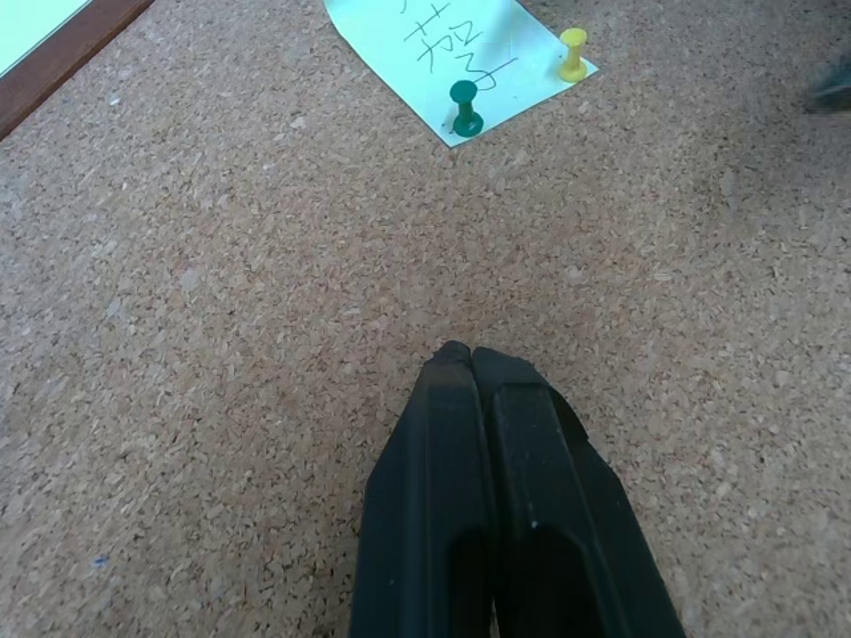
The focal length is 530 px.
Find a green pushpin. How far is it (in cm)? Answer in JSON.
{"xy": [468, 125], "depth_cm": 13.6}
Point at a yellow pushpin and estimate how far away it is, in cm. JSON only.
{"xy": [575, 69], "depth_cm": 14.5}
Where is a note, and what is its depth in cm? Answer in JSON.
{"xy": [423, 45], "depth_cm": 15.6}
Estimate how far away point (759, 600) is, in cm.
8.6
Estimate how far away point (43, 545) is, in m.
0.097
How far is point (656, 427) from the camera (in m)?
0.100
